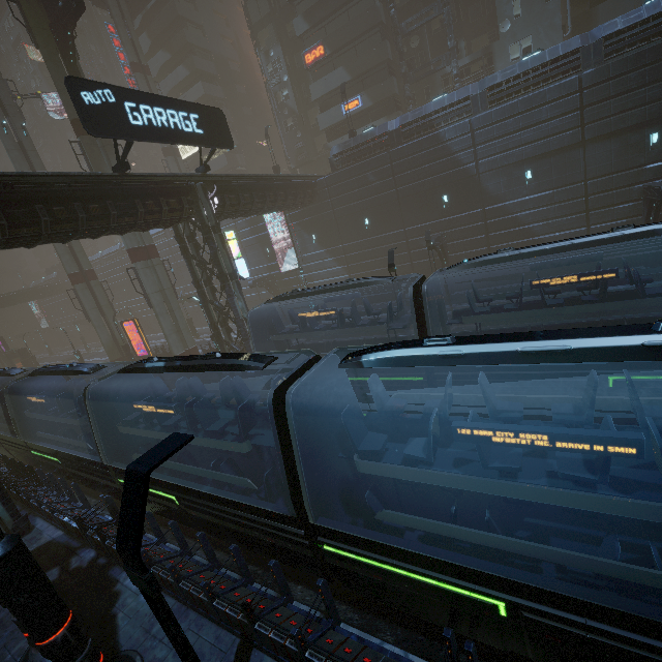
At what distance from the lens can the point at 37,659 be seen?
732 centimetres

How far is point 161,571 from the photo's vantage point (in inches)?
315

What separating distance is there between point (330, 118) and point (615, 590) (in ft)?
136

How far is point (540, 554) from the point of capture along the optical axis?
451cm

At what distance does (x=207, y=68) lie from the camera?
45.4 meters

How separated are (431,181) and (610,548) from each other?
25.3 meters

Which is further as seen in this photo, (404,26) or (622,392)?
(404,26)

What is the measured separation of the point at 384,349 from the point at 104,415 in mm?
10113

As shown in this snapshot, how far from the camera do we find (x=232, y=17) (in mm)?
50188

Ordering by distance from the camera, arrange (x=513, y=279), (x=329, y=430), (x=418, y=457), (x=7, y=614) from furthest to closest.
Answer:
(x=513, y=279) > (x=7, y=614) > (x=329, y=430) > (x=418, y=457)

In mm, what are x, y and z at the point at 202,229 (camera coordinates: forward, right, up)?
(19609, -7629, 6036)

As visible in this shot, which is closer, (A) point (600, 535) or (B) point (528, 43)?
(A) point (600, 535)

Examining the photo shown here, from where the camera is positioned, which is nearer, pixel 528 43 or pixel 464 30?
pixel 528 43

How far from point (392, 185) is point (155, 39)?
147 feet

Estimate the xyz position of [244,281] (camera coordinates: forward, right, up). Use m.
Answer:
(38.12, -9.95, 5.66)

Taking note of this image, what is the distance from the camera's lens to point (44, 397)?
12375 mm

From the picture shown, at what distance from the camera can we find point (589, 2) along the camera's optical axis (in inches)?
1103

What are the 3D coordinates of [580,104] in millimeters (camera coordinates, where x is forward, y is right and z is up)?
(19750, 14905, 13486)

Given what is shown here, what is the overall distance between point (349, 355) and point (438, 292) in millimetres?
7207

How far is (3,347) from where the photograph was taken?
163ft

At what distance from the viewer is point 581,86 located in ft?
64.3

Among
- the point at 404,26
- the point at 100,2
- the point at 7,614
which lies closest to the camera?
the point at 7,614

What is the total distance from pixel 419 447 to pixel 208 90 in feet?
183
